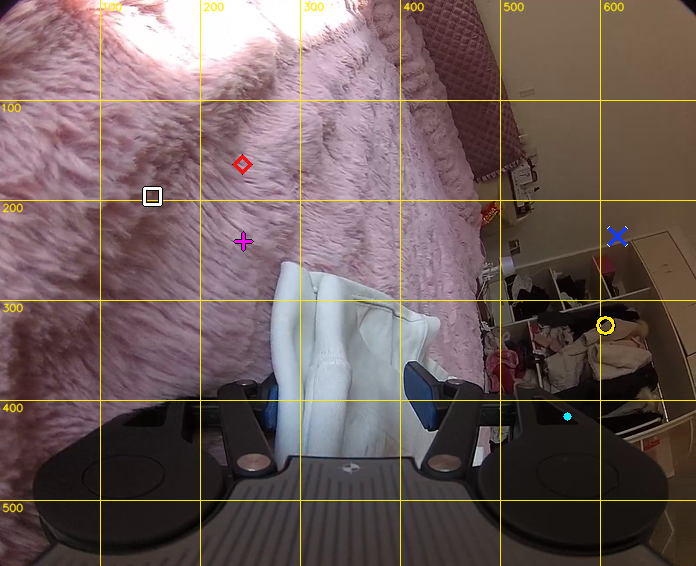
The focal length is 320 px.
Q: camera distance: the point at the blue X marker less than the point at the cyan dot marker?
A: No.
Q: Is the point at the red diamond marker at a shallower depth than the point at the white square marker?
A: No.
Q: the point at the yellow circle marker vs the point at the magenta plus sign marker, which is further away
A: The point at the yellow circle marker.
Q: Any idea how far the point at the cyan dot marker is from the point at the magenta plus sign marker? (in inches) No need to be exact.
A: 5 inches.
